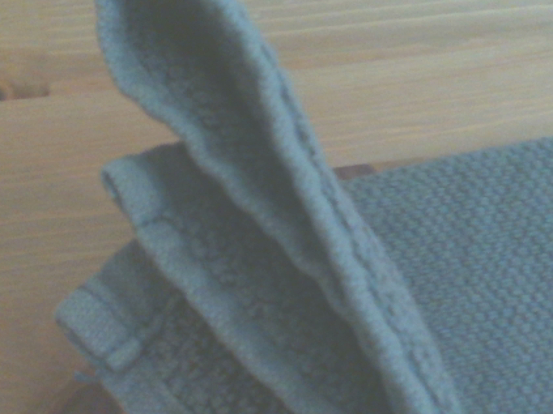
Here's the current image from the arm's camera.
### Tell me the distance from the viewpoint to point (88, 22). Roughly is fine.
I'd estimate 339 mm.

### Not the pixel distance, the real one: how far is point (88, 22) from point (208, 396)? Roughly is fine.
They're about 170 mm apart.

### From the camera, how far is point (382, 129)? Roughly is fine.
About 346 mm.

### What's the camera depth reading for point (424, 306)? Roughly is fine.
Maybe 312 mm.

### Find out if point (505, 102) is farther than 700 mm from the camera
(yes/no)
No.

### Quick one: depth of point (208, 396)? Roughly is fine.
268 mm or so.

### Is point (420, 102) set back farther from the camera than point (25, 387)? (yes/no)
Yes.

